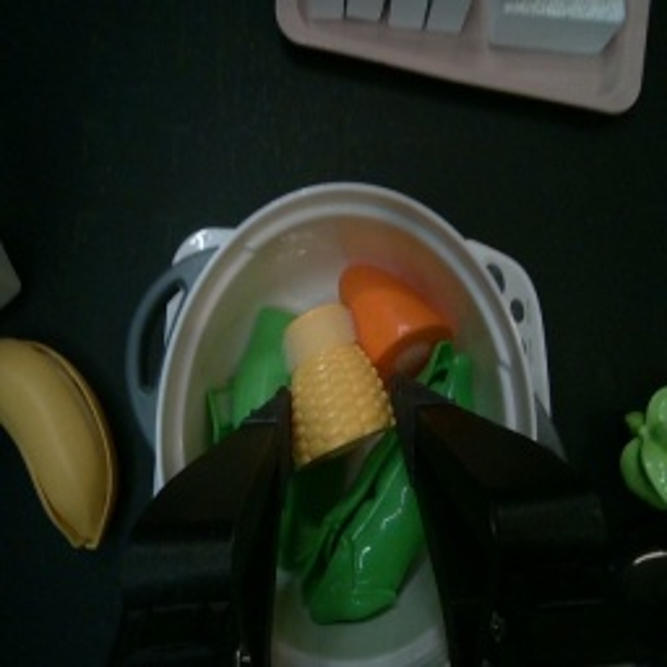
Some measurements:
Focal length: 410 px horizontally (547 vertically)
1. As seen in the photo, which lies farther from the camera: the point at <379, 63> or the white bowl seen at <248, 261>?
The point at <379, 63>.
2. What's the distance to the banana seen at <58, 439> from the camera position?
About 17.8 cm.
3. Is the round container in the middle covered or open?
Open, with no lid on
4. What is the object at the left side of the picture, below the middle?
It is a yellow toy banana.
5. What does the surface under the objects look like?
A plain, dark black surface
